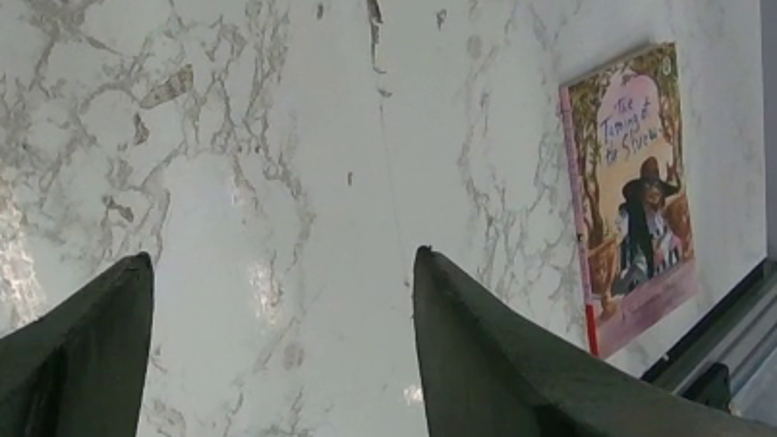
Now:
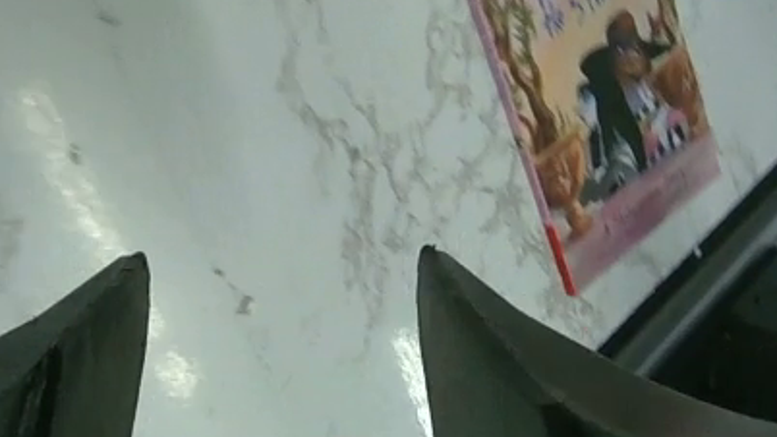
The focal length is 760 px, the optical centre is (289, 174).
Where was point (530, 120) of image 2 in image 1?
[589, 222]
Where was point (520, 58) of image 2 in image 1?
[590, 176]
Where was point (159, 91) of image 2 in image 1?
[398, 148]
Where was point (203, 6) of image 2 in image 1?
[430, 97]
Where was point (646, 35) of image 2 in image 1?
[664, 178]
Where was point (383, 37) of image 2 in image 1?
[516, 142]
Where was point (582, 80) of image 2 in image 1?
[622, 201]
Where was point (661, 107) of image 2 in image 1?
[667, 232]
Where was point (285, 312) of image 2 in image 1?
hidden
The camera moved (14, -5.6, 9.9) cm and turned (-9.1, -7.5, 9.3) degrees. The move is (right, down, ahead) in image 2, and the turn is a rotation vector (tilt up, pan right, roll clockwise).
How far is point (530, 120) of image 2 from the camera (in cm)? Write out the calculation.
Match in image 1: (589, 222)
Lens distortion: small
Corrected for the turn = (589, 222) rotated by (9.1, 7.5, -9.3) degrees = (708, 39)
Disparity in x = 708 - 530 = 178 px
Pixels from centre = 708 - 289 = 419 px
Depth = (focal length · move right - pixels from centre · move ahead) / disparity = (760 · 14 - 419 · 9.9) / 178 = (10640 - 4148.1) / 178 = 6491.9 / 178 = 36.5 cm
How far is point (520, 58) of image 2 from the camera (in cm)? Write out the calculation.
Match in image 1: (590, 176)
Lens distortion: small
Corrected for the turn = (590, 176) rotated by (9.1, 7.5, -9.3) degrees = (704, -11)
Disparity in x = 704 - 520 = 184 px
Pixels from centre = 704 - 289 = 415 px
Depth = (focal length · move right - pixels from centre · move ahead) / disparity = (760 · 14 - 415 · 9.9) / 184 = (10640 - 4108.5) / 184 = 6531.5 / 184 = 35.5 cm
